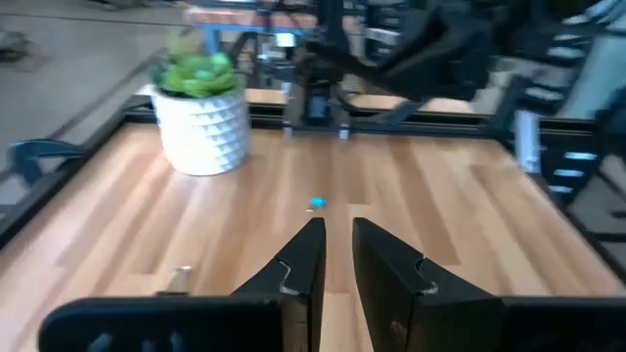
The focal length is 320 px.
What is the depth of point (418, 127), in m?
0.62
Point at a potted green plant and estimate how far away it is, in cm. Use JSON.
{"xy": [199, 92], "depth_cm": 41.5}
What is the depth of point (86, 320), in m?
0.04
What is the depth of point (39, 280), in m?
0.34
